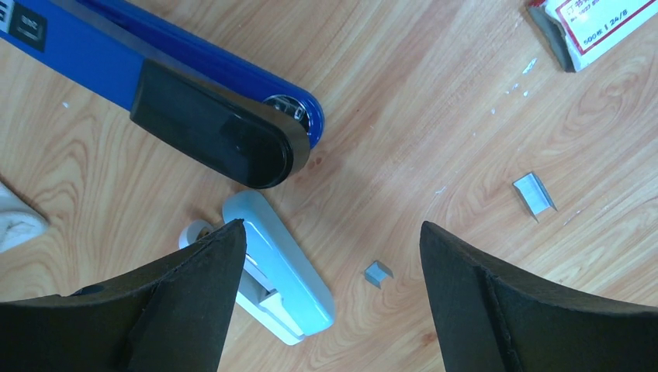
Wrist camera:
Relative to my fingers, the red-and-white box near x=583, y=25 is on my right.
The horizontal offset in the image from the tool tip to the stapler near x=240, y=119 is 3 cm left.
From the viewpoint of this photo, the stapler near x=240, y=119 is 12 cm away.
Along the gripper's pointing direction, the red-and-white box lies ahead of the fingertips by 7 cm.
